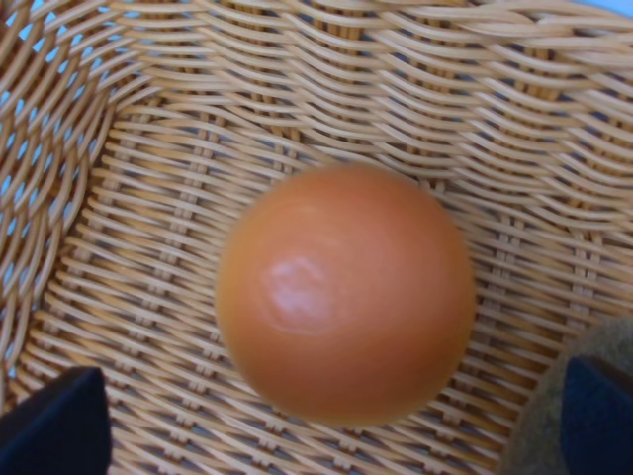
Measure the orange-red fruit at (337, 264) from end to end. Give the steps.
Actual span: about 6.2 cm
Opposite edges: (316, 170), (373, 423)
Span in pixels = sqrt((373 - 316)^2 + (423 - 170)^2) = 259 px
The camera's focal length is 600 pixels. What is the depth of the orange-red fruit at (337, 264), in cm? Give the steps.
Distance from the camera = focal length * actual span / span in pixels = 600 * 6.2 / 259 = 14.4 cm
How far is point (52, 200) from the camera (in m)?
0.186
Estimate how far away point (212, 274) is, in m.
0.192
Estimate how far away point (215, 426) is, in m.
0.184
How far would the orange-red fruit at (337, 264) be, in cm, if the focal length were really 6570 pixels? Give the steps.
Distance from the camera = focal length * actual span / span in pixels = 6570 * 6.2 / 259 = 157.3 cm
